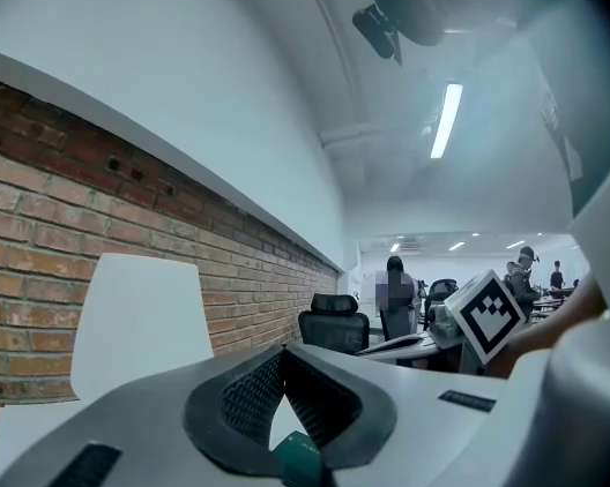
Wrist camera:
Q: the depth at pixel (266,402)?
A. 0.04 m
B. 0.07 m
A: B. 0.07 m
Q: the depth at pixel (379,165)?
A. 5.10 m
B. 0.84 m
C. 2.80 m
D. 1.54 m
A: C. 2.80 m
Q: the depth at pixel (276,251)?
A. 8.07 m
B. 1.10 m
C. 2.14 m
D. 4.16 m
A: B. 1.10 m
